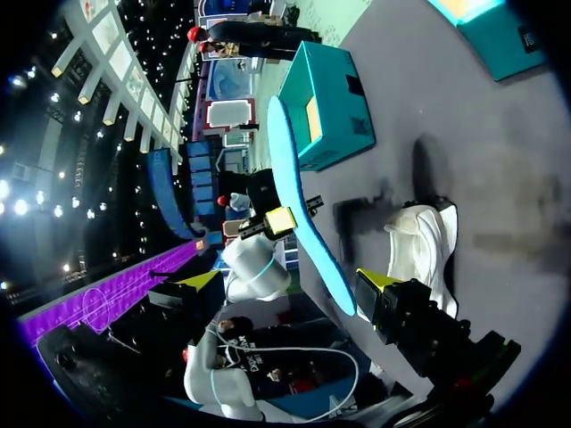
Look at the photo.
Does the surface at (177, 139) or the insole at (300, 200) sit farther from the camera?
the surface at (177, 139)

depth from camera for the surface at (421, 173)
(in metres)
approximately 0.28m

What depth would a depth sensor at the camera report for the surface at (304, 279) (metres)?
approximately 1.00m

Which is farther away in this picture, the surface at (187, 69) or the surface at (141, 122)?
the surface at (187, 69)

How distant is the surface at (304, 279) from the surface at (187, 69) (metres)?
approximately 10.15m

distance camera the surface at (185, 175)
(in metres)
approximately 6.90m

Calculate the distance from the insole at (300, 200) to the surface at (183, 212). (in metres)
approximately 8.15m

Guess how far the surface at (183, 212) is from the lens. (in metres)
approximately 7.00m

